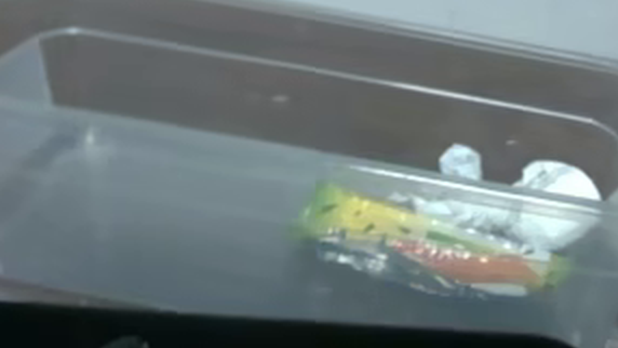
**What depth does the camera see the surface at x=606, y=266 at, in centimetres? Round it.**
25 centimetres.

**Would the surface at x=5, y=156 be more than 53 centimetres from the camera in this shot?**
No.

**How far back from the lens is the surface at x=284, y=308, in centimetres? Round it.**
31 centimetres.

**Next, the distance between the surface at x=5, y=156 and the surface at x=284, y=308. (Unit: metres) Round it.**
0.12 metres.

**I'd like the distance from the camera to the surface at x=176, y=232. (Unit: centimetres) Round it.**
30 centimetres.

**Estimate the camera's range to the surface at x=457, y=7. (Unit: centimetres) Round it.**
58 centimetres.

